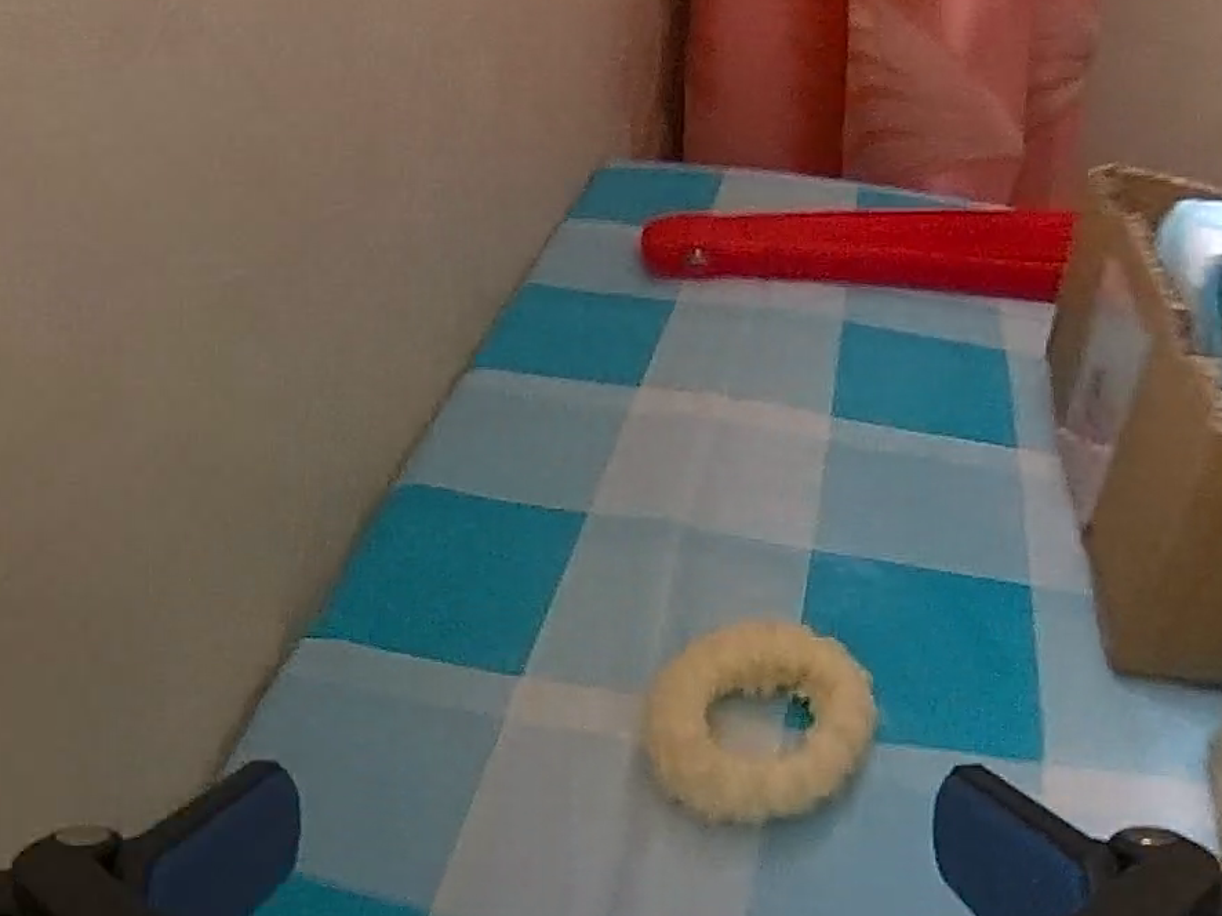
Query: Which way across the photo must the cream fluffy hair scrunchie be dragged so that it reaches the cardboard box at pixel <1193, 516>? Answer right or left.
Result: Right.
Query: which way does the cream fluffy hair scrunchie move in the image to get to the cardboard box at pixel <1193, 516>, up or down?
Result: Up.
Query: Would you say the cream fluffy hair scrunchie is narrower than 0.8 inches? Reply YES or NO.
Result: NO.
